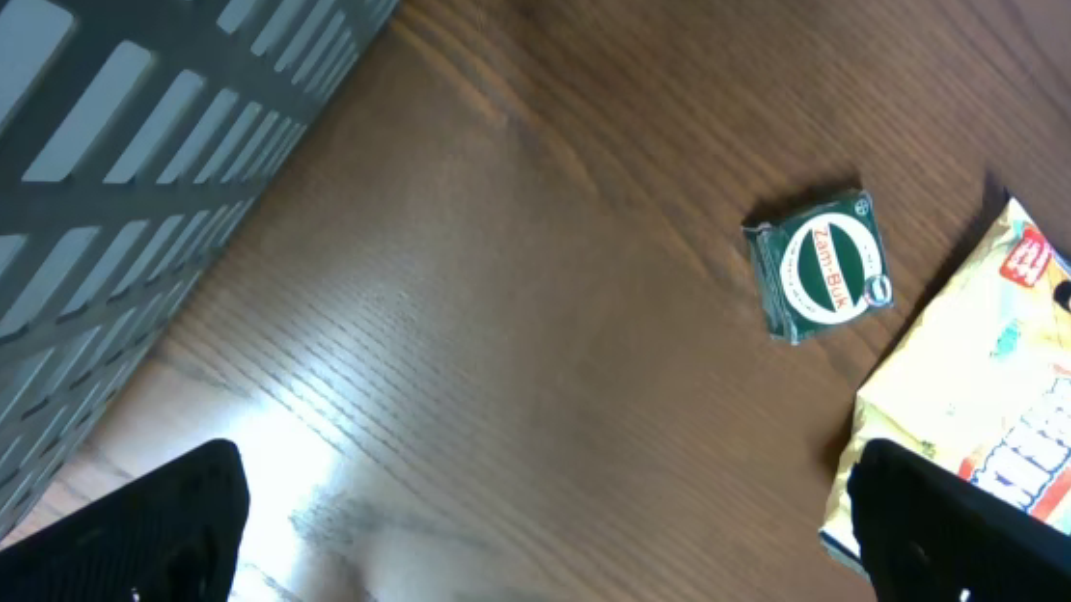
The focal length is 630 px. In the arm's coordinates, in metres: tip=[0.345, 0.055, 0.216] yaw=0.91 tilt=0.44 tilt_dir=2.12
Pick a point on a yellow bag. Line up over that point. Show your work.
Yellow bag: at (1033, 398)
Where the gripper would land: (468, 303)
Gap right in the image: about 0.282 m
Gap up in the image: about -0.047 m
Image right, in the arm's axes = (cos(yaw), sin(yaw)) = (cos(0.91), sin(0.91)) = (0.614, 0.790)
Image up, in the arm's axes = (-sin(yaw), cos(yaw)) = (-0.790, 0.614)
Move = gap right * image right + gap up * image up = 0.282 * (0.614, 0.790) + (-0.047) * (-0.790, 0.614) = (0.210, 0.194) m
New position = tip + move = (0.345, 0.055) + (0.210, 0.194) = (0.555, 0.249) m
Length of the move = sqrt(0.210^2 + 0.194^2) = 0.286 m
Lined up already (within 0.02 m)? 0.286 >= 0.02, so no
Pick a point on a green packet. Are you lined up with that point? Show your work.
Green packet: at (821, 269)
Where the gripper would land: (468, 303)
Gap right in the image: about 0.176 m
Gap up in the image: about 0.019 m
Image right, in the arm's axes = (cos(yaw), sin(yaw)) = (cos(0.91), sin(0.91)) = (0.614, 0.790)
Image up, in the arm's axes = (-sin(yaw), cos(yaw)) = (-0.790, 0.614)
Move = gap right * image right + gap up * image up = 0.176 * (0.614, 0.790) + 0.019 * (-0.790, 0.614) = (0.093, 0.151) m
New position = tip + move = (0.345, 0.055) + (0.093, 0.151) = (0.438, 0.206) m
Length of the move = sqrt(0.093^2 + 0.151^2) = 0.177 m
Lined up (within 0.02 m)? 0.177 >= 0.02, so no
